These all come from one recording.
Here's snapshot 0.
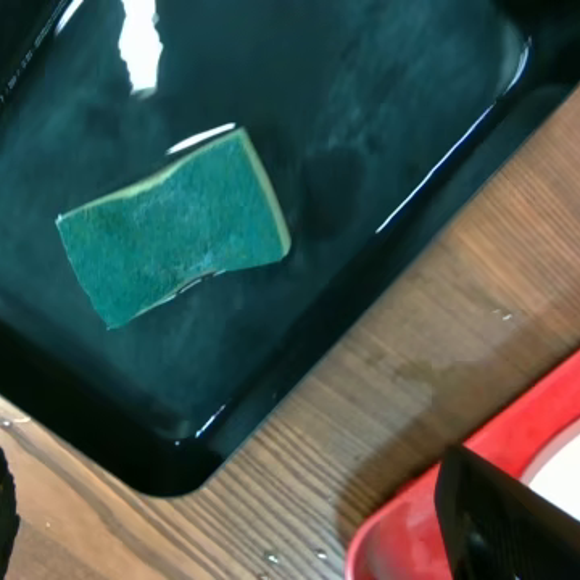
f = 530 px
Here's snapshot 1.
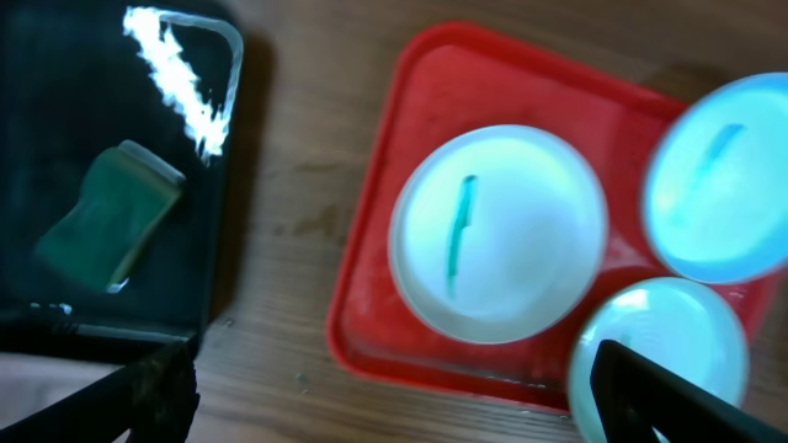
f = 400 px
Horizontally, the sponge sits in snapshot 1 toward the left.
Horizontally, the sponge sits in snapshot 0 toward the left.
